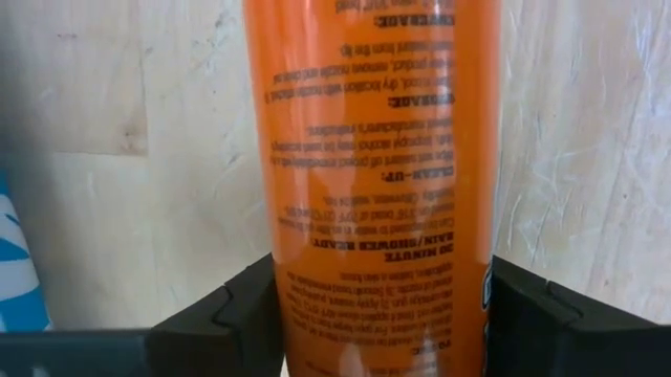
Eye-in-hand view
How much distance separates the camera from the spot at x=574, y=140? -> 8.6 cm or so.
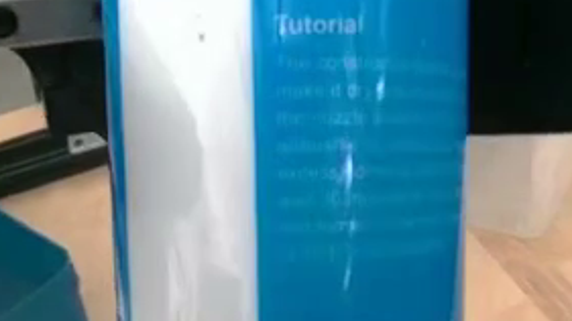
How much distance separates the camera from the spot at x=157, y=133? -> 7.4 cm or so.
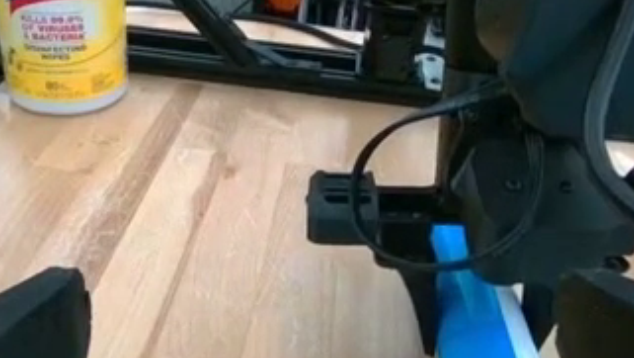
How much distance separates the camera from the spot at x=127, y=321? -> 34.7 cm or so.
